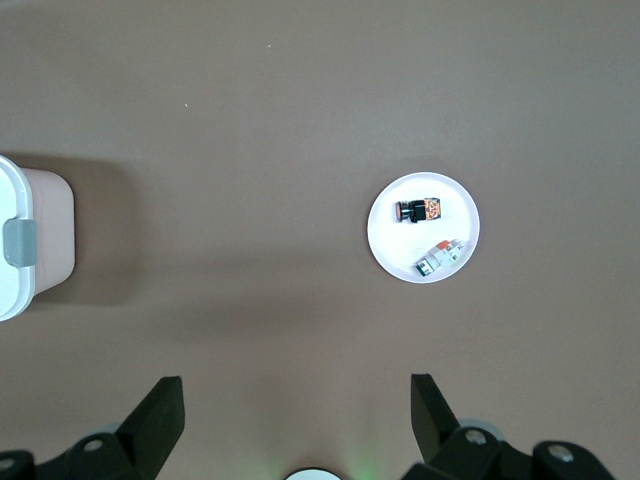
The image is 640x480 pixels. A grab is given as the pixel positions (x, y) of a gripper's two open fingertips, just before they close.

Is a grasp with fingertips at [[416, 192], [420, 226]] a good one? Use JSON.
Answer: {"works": true}

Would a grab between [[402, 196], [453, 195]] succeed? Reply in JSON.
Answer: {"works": false, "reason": "slips"}

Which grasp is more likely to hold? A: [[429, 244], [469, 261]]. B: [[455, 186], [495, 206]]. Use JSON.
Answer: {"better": "A", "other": "finger_hits_object"}

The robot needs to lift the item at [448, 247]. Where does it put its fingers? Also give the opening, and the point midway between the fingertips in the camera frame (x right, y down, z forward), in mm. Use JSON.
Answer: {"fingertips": [[396, 282], [405, 263]], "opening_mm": 36, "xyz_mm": [134, 53, 663]}

